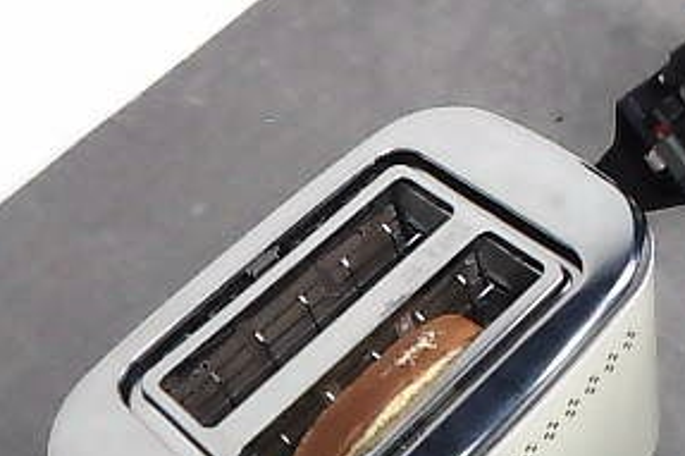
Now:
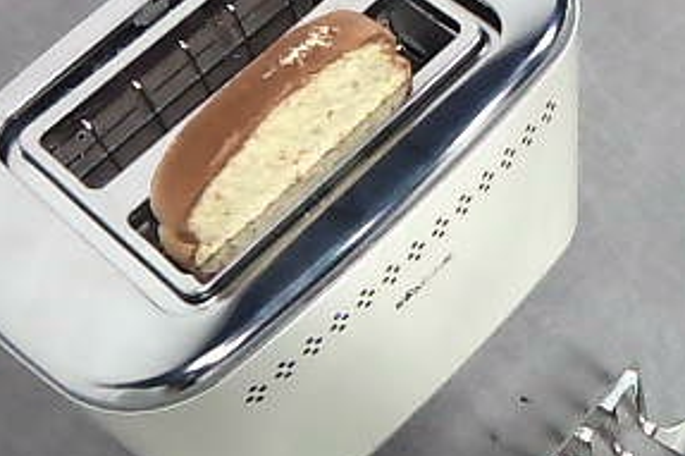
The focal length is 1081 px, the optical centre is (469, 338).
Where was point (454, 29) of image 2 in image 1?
[538, 269]
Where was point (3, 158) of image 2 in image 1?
[126, 400]
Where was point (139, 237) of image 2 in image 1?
out of view
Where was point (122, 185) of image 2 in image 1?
[234, 422]
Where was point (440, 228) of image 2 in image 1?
[529, 454]
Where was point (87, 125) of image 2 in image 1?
[201, 365]
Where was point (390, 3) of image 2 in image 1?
[479, 246]
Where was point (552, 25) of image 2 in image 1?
[630, 263]
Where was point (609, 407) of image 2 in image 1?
out of view
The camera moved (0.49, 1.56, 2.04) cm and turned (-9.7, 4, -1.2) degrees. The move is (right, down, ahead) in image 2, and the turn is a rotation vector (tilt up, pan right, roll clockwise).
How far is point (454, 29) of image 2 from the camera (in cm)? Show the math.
Same point in image 1: (538, 269)
Lens distortion: small
Corrected for the turn = (538, 269) rotated by (9.7, -4, 1.2) degrees = (466, 82)
Shift in y = 82 - 29 = 53 px
Pixels from centre = 82 - 338 = -256 px
Depth = (focal length * move down - pixels from centre * move ahead) / shift = (1081 * 1.56 - (-256) * 2.04) / 53 = (1686.36 - (-522.24)) / 53 = 2208.6 / 53 = 41.7 cm
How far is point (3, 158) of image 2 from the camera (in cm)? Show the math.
Same point in image 1: (126, 400)
Lens distortion: small
Corrected for the turn = (126, 400) rotated by (9.7, -4, 1.2) degrees = (39, 207)
Shift in y = 207 - 158 = 49 px
Pixels from centre = 207 - 338 = -131 px
Depth = (focal length * move down - pixels from centre * move ahead) / shift = (1081 * 1.56 - (-131) * 2.04) / 49 = (1686.36 - (-267.24)) / 49 = 1953.6 / 49 = 39.9 cm
